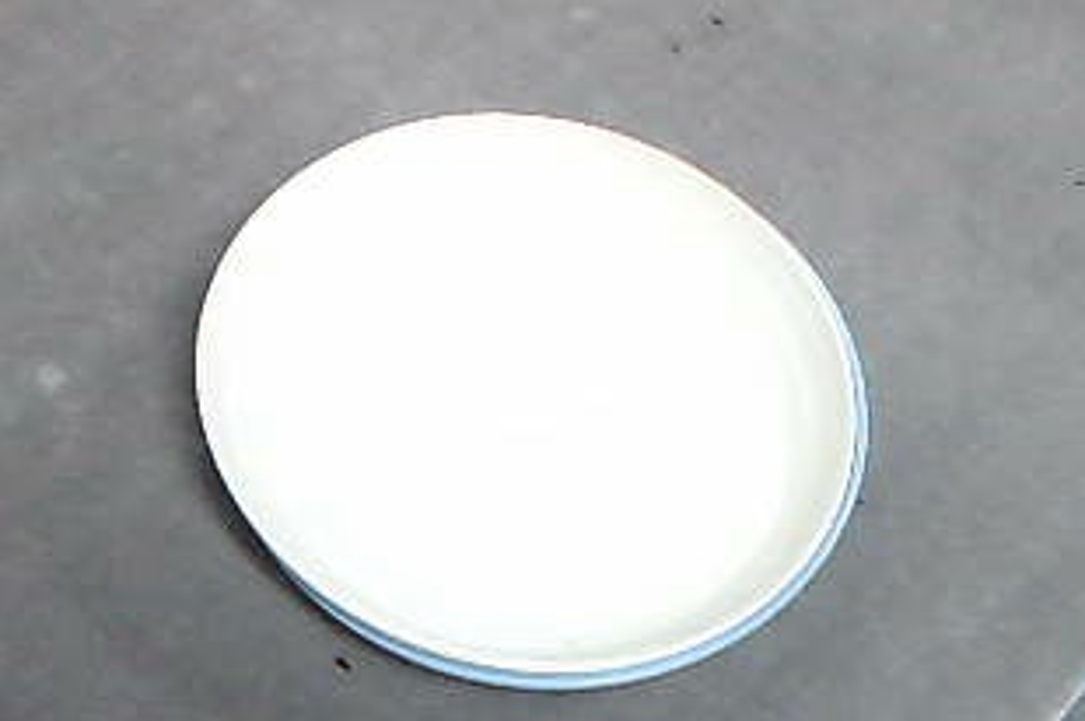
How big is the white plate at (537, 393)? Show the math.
Physical size: about 21.6 cm
Edges: (227, 250), (828, 550)
Size in pixels = sqrt((828 - 227)^2 + (550 - 250)^2) = 672 px
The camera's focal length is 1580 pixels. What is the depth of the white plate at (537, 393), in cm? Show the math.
Distance = focal length * physical size / size in pixels = 1580 * 21.6 / 672 = 50.8 cm
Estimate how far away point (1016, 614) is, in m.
0.48
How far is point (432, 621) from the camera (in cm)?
45.7
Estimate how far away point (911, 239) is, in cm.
56.5
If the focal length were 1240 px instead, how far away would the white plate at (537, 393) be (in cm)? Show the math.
Distance = focal length * physical size / size in pixels = 1240 * 21.6 / 672 = 39.9 cm
